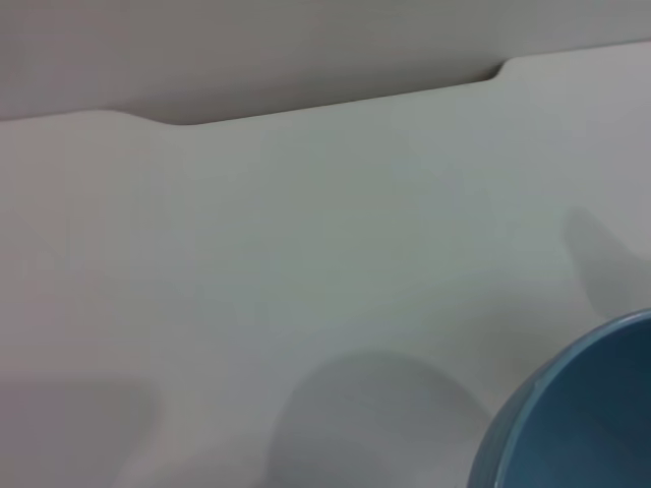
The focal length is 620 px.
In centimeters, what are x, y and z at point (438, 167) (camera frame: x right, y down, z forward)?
(9.0, -5.9, 46.3)

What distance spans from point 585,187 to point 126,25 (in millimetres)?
366

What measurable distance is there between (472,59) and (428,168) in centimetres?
15.3

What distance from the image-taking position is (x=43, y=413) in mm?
277

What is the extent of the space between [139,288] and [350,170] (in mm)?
173

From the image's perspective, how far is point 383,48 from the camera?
1.584ft

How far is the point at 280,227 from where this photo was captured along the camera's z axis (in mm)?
380

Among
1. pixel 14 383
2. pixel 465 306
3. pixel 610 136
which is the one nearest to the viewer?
pixel 14 383

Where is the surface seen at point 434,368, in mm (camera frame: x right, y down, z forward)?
(66, 70, 355)

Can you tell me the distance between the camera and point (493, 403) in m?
0.354

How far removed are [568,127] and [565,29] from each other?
0.103 metres

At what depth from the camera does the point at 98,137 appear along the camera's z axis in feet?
1.243

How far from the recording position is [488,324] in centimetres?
38.7

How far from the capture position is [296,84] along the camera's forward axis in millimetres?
467

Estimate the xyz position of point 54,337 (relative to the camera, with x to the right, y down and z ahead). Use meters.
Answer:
(-0.126, 0.043, 0.298)

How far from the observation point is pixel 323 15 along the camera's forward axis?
42.8cm

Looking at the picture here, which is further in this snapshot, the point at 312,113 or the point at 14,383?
the point at 312,113

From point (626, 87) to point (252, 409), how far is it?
534 millimetres

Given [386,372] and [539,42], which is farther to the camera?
[539,42]

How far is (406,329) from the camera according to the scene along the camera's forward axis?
1.195ft

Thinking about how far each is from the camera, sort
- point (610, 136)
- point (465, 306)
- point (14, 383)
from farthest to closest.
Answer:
point (610, 136) → point (465, 306) → point (14, 383)

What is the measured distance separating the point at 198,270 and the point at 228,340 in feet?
0.147

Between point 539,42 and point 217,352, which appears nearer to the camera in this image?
point 217,352
